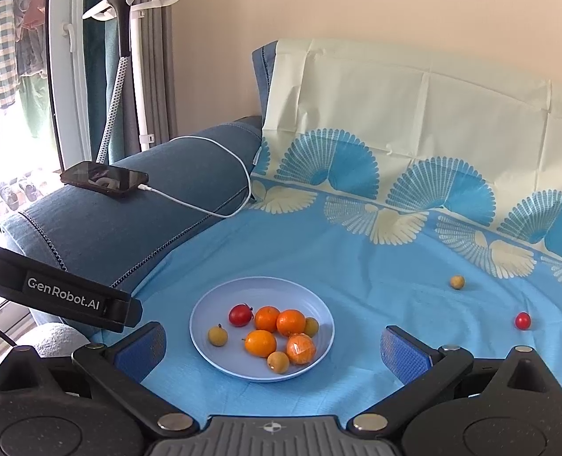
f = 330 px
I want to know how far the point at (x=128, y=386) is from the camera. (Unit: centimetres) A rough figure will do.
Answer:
The estimated depth of the point at (x=128, y=386) from the camera is 7 centimetres.
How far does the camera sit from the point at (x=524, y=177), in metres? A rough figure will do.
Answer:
The point at (x=524, y=177) lies at roughly 0.62 metres from the camera.
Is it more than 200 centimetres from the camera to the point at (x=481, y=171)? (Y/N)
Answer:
N
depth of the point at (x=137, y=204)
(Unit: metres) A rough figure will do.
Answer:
The point at (x=137, y=204) sits 0.50 metres from the camera.
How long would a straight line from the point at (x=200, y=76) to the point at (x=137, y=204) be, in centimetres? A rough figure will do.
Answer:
Measured point to point, the point at (x=200, y=76) and the point at (x=137, y=204) are 77 centimetres apart.
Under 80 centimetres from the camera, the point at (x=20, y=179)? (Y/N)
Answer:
N
